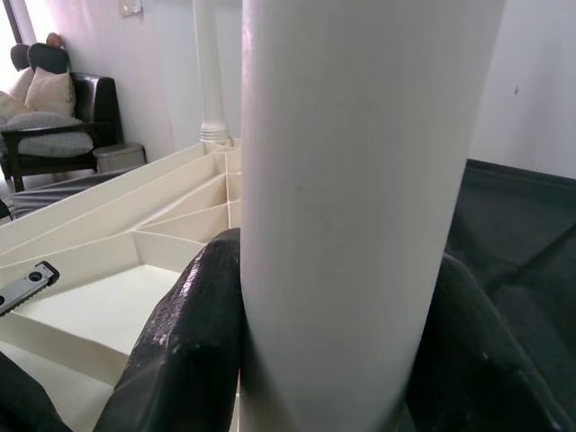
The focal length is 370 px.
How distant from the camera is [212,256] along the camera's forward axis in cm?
6.9

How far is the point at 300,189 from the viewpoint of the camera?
5.3cm

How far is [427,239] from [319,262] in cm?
1.7

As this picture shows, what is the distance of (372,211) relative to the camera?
0.170ft

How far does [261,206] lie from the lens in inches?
2.21

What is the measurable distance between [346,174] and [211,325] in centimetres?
3.1

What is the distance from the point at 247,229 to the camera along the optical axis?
5.9 centimetres

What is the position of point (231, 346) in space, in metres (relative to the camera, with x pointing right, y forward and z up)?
(-0.009, 0.057, -0.021)

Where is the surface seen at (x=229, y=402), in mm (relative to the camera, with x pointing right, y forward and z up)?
(-10, 60, -32)

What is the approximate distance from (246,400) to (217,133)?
0.519 m

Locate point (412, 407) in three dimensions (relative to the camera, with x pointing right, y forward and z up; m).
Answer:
(0.023, 0.066, -0.036)

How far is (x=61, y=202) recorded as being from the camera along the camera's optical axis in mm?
364

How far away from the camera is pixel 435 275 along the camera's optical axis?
0.059 m

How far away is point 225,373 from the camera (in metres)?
0.057

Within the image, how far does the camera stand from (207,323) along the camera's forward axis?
0.055m

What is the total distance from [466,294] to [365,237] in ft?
0.081

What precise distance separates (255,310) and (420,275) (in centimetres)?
2.7
